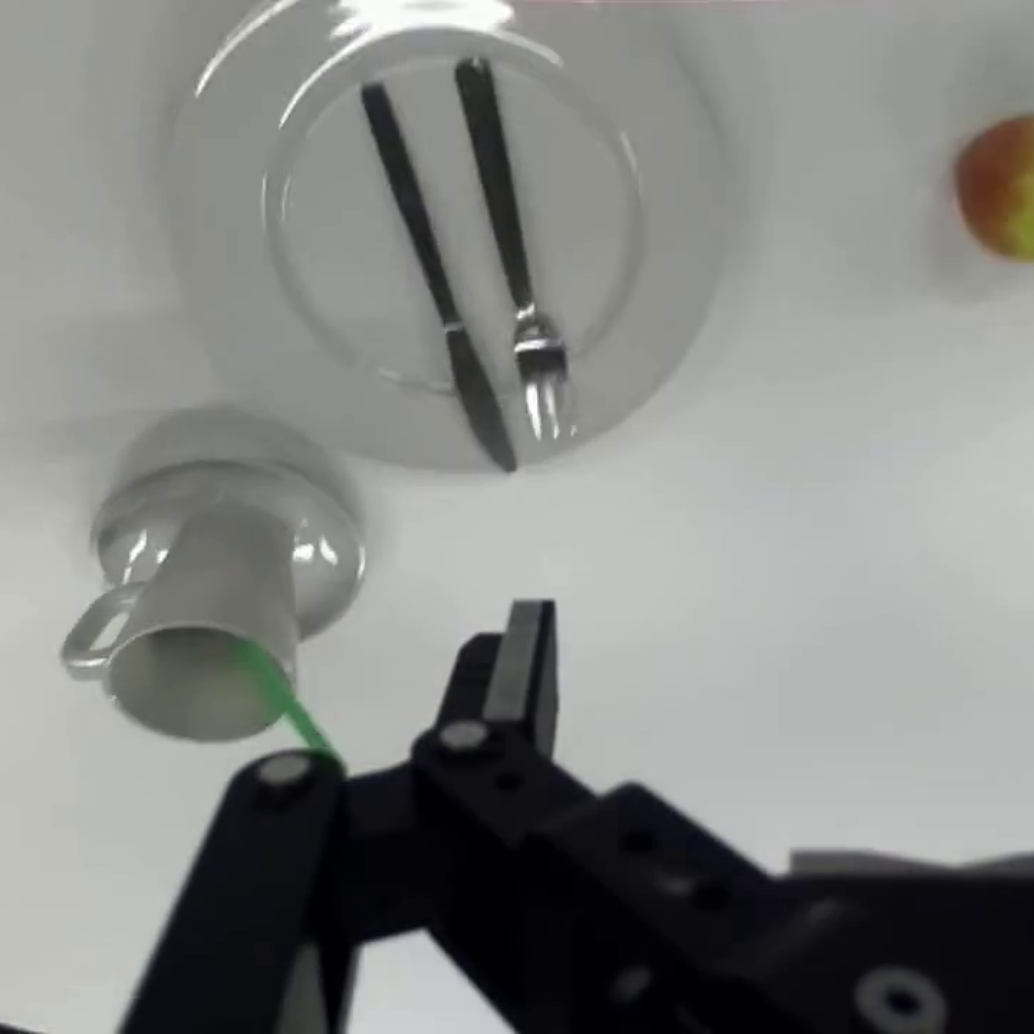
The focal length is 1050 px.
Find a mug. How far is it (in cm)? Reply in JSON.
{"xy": [216, 598], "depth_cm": 50.0}
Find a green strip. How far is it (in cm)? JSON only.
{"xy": [292, 713], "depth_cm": 50.0}
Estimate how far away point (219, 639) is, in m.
0.558
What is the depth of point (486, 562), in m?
0.623
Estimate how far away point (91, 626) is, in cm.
54.3
